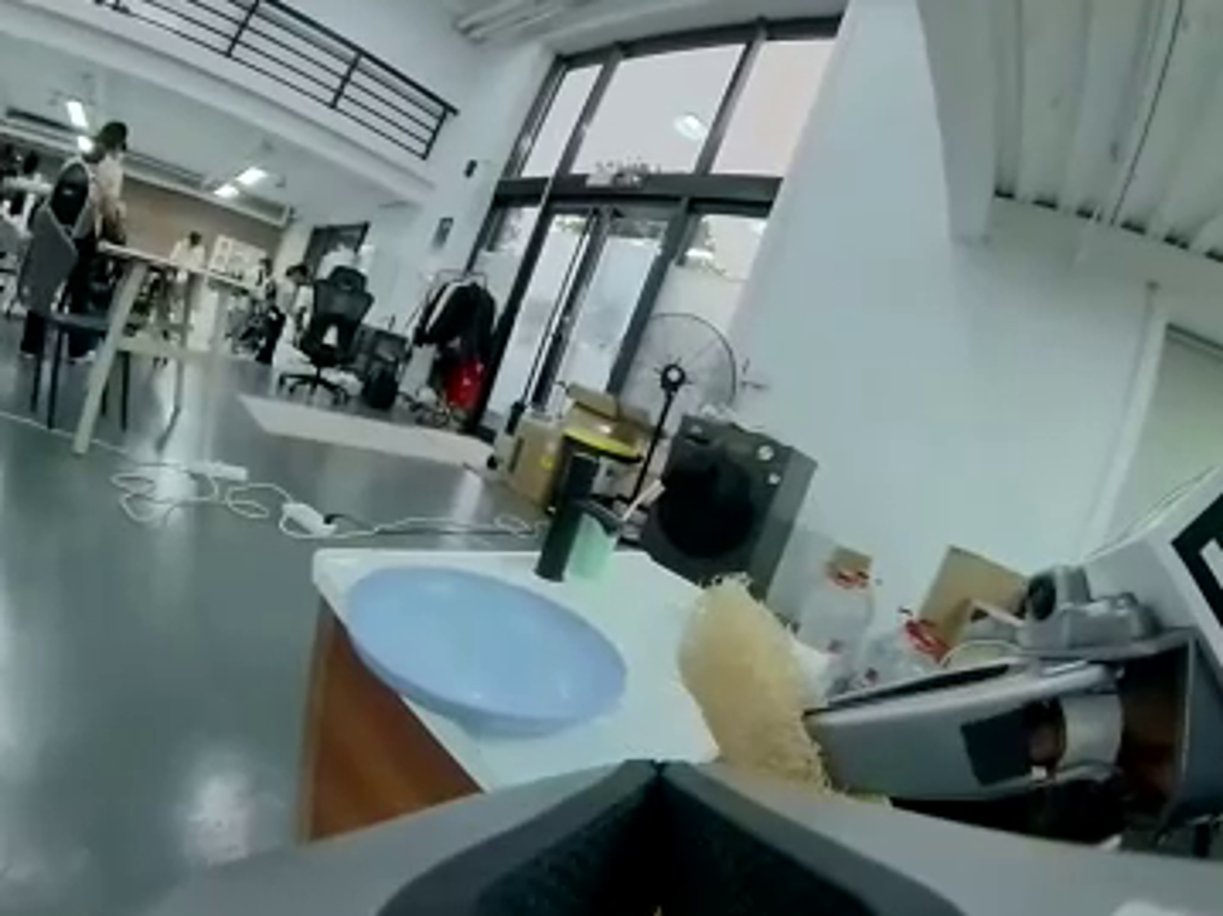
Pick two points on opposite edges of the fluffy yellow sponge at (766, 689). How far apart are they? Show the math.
Actual span ≈ 3.3 cm
Opposite edges: (706, 719), (801, 672)
Span in pixels = √((801 − 706)² + (719 − 672)²) = 106 px
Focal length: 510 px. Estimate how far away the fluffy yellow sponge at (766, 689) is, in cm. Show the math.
Distance from the camera = focal length × actual span ÷ span in pixels = 510 × 3.3 ÷ 106 = 15.9 cm
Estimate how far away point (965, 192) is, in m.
2.06
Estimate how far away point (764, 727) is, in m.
0.15
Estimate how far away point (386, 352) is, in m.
4.63
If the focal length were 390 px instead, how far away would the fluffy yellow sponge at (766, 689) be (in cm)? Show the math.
Distance from the camera = focal length × actual span ÷ span in pixels = 390 × 3.3 ÷ 106 = 12.1 cm
